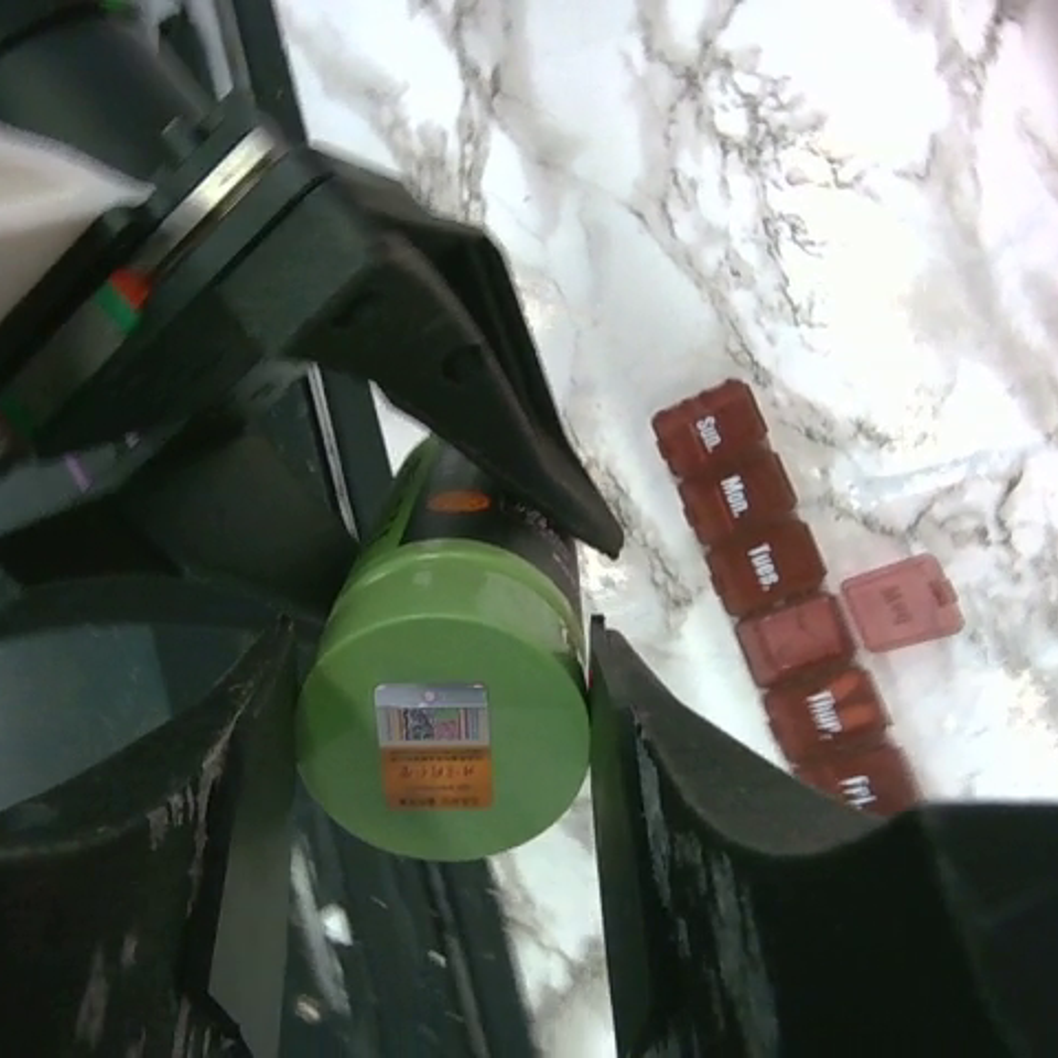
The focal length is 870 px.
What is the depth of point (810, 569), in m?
0.32
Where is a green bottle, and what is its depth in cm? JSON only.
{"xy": [441, 715], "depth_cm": 13.5}
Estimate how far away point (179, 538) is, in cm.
16.5
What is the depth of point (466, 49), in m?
0.41
